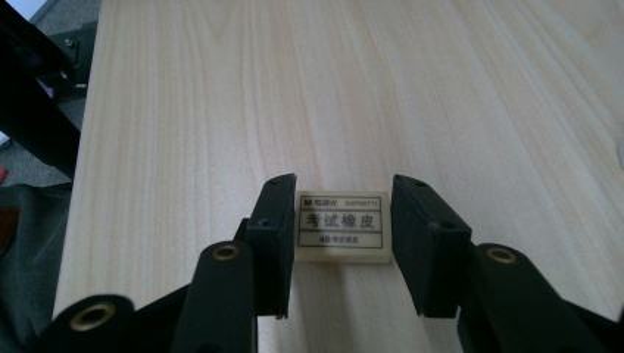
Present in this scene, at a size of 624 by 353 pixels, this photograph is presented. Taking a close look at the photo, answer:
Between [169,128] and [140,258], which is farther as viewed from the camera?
[169,128]

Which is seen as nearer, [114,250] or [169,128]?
[114,250]

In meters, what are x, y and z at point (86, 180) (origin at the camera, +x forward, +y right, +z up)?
(0.138, -0.098, -0.002)

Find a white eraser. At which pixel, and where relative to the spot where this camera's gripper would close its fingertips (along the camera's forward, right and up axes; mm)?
(342, 227), offset (-5, 1, -10)

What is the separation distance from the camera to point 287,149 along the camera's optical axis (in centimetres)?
13.6

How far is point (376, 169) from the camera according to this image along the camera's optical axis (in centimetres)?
12.8

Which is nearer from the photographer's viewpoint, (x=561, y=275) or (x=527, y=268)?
(x=527, y=268)

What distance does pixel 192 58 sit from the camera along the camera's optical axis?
0.162 m

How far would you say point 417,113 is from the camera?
137 mm

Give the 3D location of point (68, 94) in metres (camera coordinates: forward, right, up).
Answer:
(1.016, -0.778, 0.261)

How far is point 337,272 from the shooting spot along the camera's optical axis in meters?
0.113

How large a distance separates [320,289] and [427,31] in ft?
0.426

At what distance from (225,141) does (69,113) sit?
3.754ft

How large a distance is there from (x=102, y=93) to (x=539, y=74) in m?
0.205

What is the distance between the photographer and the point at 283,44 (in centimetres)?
16.0

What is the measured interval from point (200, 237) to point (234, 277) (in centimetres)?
6.9

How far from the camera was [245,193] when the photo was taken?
129mm

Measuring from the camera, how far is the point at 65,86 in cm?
103.3
